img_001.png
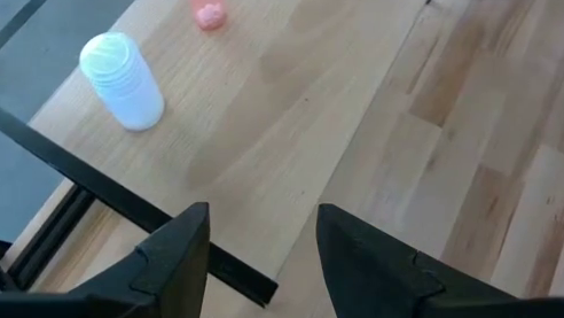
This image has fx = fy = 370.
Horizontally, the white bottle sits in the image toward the left.
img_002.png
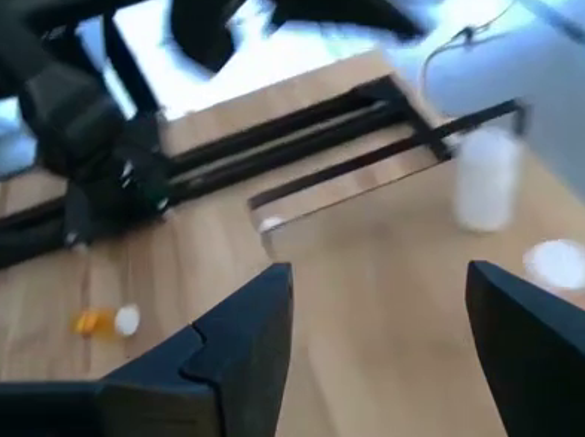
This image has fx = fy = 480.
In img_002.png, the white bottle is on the right.
